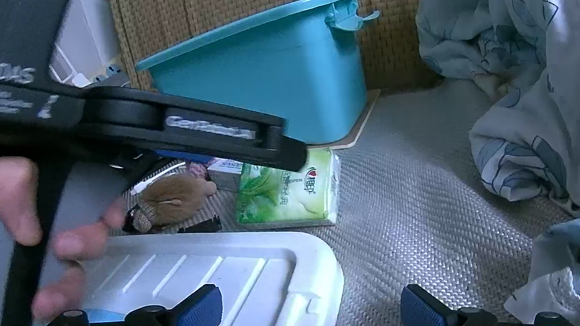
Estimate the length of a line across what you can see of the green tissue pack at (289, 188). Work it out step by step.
Actual span: about 7.4 cm
Edge pixels: (238, 192), (337, 185)
Apparent span = sqrt((337 - 238)^2 + (192 - 185)^2) = 99 px
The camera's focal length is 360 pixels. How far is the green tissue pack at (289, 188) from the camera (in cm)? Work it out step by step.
Depth = focal length * actual span / apparent span = 360 * 7.4 / 99 = 26.9 cm
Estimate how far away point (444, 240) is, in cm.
20.7
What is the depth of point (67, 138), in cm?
11.4
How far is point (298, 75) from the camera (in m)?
0.345
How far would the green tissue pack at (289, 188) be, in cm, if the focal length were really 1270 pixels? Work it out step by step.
Depth = focal length * actual span / apparent span = 1270 * 7.4 / 99 = 94.9 cm
